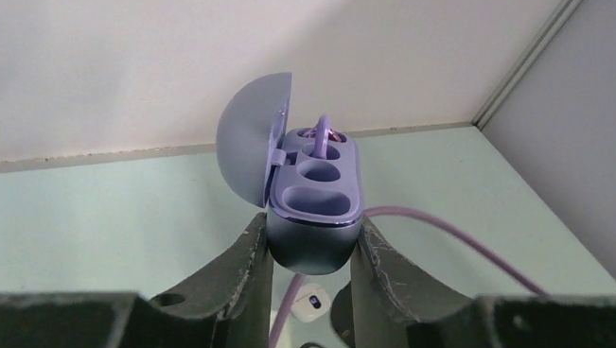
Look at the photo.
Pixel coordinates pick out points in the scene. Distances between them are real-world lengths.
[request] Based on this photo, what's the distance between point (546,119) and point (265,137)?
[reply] approx. 0.969 m
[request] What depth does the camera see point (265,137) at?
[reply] approx. 0.118 m
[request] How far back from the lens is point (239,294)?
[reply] approx. 0.079 m
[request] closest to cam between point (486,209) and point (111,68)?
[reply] point (111,68)
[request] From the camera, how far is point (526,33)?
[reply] approx. 0.851 m
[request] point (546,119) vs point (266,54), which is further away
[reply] point (546,119)
